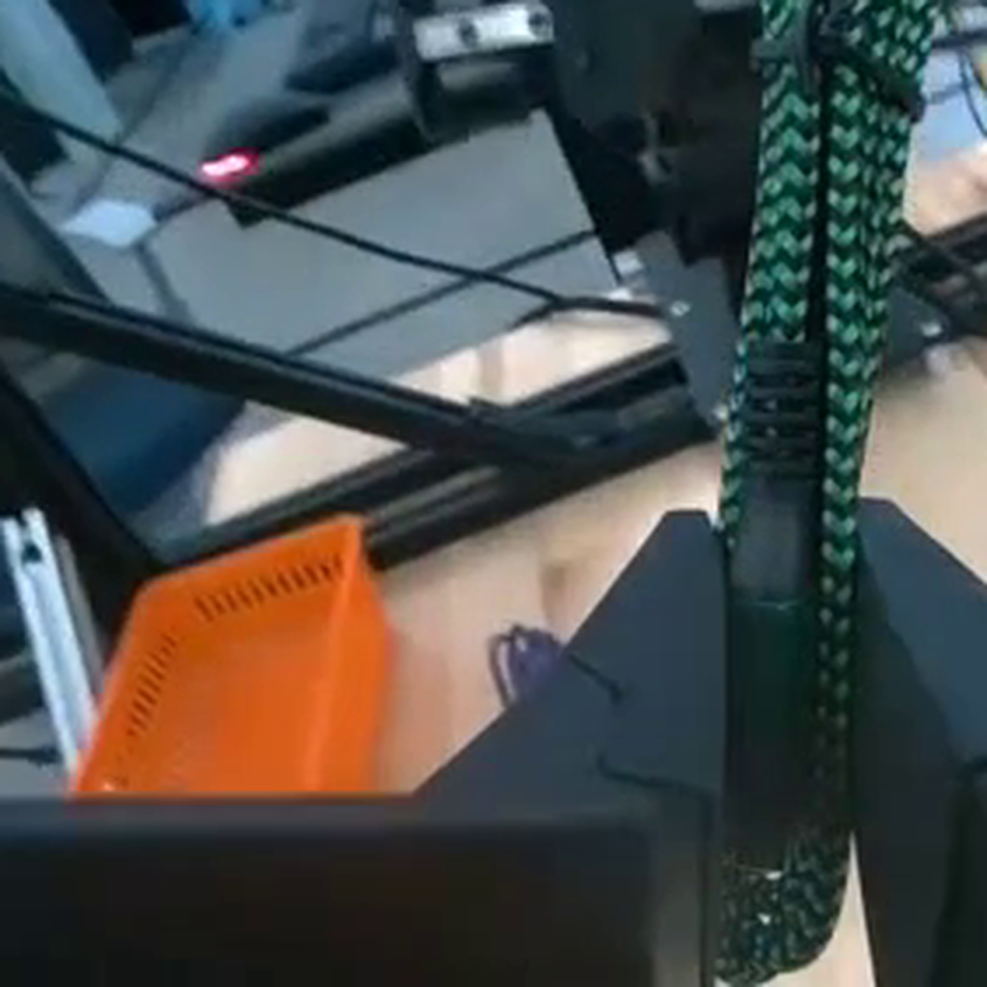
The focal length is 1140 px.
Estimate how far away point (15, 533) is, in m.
0.522
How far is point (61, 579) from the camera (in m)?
0.522
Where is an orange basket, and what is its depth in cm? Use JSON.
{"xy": [239, 705], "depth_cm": 50.4}
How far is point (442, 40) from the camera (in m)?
0.336
